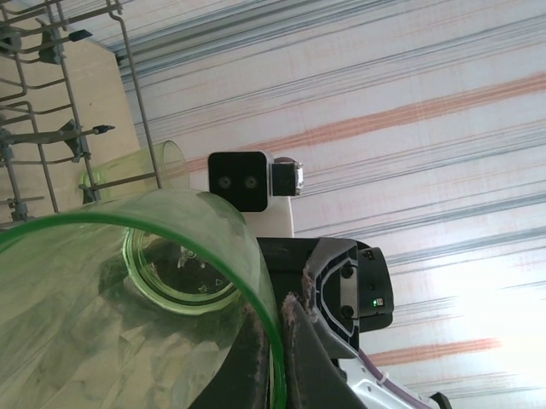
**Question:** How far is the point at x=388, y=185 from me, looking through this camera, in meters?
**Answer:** About 0.699 m

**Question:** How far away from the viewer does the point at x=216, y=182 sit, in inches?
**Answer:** About 8.8 in

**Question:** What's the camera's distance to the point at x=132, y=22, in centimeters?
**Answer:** About 59.7 cm

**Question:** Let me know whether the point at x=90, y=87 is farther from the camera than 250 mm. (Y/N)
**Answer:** Y

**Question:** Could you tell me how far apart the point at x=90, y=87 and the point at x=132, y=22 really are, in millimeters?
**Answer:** About 151 mm

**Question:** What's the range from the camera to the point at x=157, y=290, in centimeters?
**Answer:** About 14.6 cm

